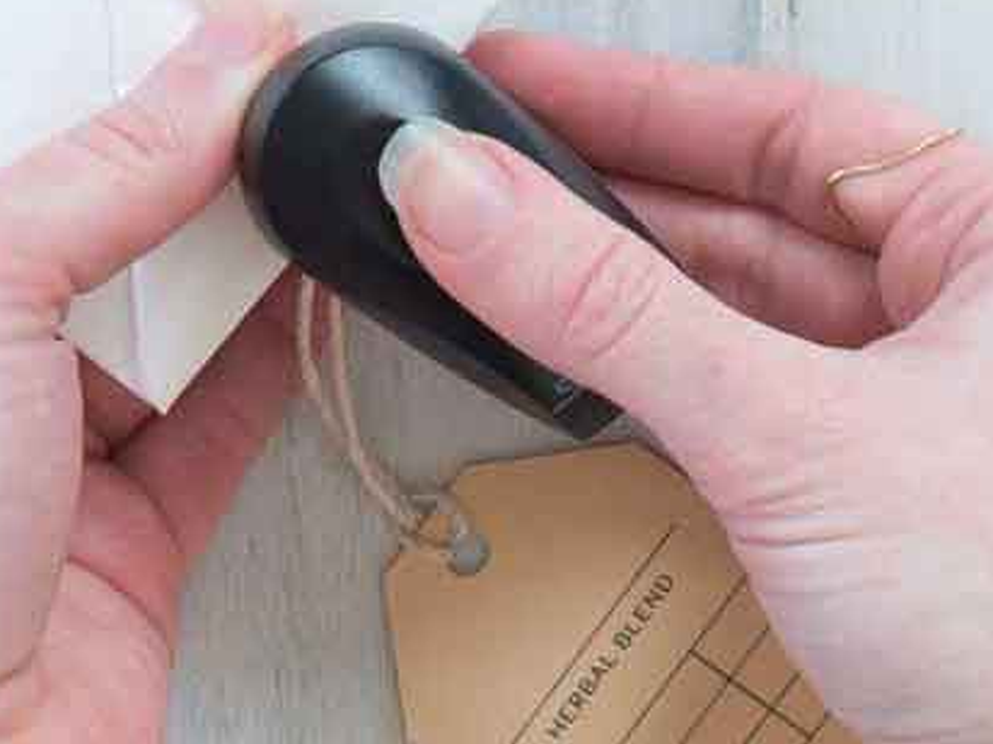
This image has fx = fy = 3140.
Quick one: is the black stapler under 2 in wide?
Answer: yes
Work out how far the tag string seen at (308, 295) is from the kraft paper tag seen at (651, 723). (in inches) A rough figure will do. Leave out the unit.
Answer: 3
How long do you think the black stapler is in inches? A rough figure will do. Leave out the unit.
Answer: 2
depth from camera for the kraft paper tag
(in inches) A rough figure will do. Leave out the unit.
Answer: 16
